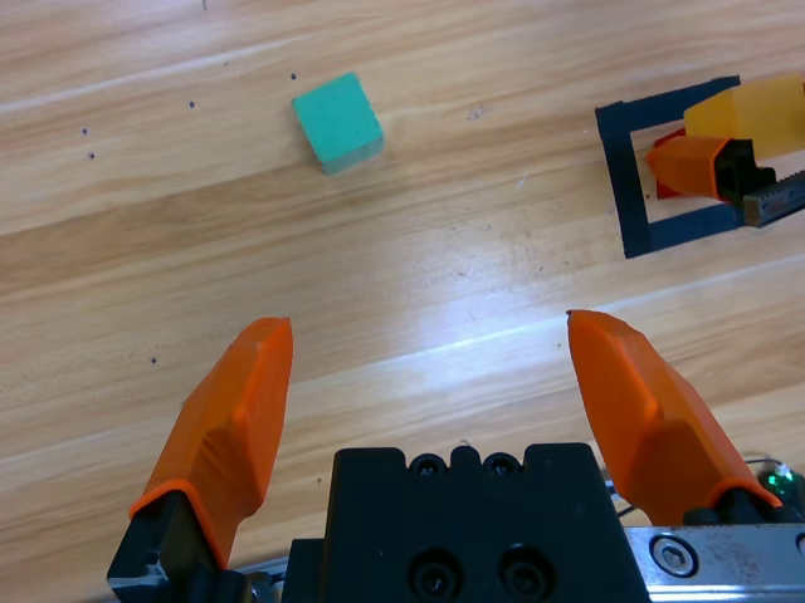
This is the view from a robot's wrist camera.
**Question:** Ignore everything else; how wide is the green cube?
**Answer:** 4.1 cm

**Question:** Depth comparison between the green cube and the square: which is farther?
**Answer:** the square

